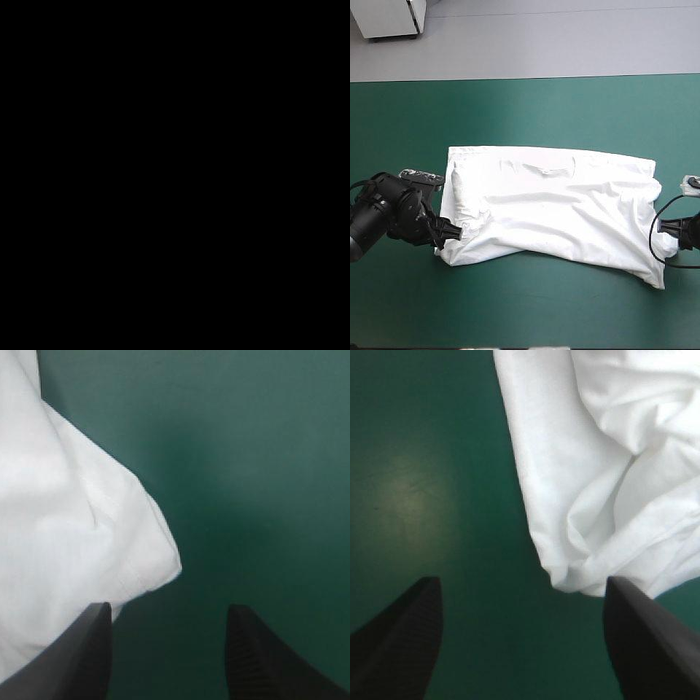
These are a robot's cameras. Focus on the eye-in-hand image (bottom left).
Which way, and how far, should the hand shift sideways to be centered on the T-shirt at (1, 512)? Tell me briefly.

My estimate is 7 cm to the left.

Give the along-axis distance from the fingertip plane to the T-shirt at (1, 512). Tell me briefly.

5 cm from the fingertips.

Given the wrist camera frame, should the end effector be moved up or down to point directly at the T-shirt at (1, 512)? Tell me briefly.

Up.

